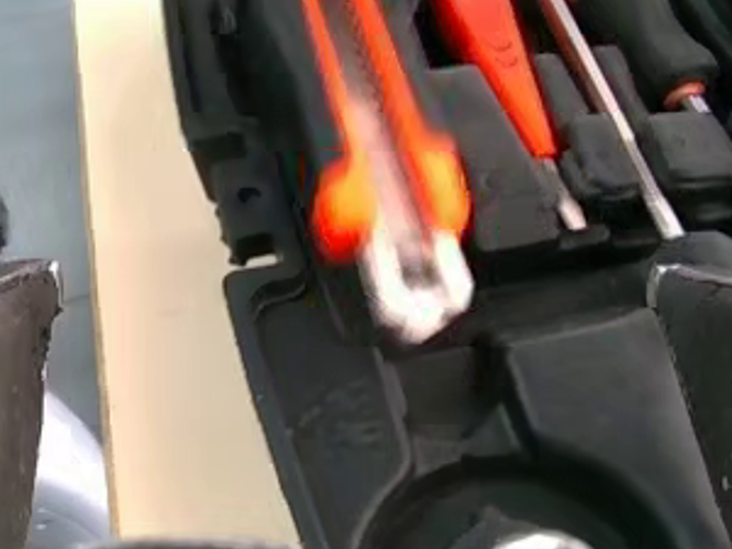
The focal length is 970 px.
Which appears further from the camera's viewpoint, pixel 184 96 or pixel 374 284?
pixel 184 96

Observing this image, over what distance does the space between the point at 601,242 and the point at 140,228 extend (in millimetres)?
103

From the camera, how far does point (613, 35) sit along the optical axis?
0.243 meters

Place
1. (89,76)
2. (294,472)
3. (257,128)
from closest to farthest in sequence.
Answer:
(294,472) < (257,128) < (89,76)

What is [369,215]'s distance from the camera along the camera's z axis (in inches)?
7.08

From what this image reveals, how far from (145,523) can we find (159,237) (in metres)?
0.066

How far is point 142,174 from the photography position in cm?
23.0

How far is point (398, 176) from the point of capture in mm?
186

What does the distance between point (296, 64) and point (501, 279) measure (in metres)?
0.064

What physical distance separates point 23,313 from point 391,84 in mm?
119

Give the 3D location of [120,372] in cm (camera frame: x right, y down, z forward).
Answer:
(-5.1, 2.0, 20.2)

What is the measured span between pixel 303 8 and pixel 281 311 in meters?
0.066

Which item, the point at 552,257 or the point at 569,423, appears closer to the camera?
the point at 569,423

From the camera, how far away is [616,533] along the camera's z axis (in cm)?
17.7

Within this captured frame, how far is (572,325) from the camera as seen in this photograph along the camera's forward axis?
19.4cm

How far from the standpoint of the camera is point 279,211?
7.70 inches

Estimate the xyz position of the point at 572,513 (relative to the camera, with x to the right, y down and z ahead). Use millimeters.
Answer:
(37, 43, 178)

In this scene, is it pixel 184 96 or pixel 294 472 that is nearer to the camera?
pixel 294 472

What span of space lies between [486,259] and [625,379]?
0.128 feet

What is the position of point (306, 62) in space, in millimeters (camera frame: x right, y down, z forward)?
(-12, -44, 197)

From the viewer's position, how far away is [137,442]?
0.635ft

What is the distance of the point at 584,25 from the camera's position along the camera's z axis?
25.2 centimetres

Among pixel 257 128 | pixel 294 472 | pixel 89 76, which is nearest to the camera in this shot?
pixel 294 472
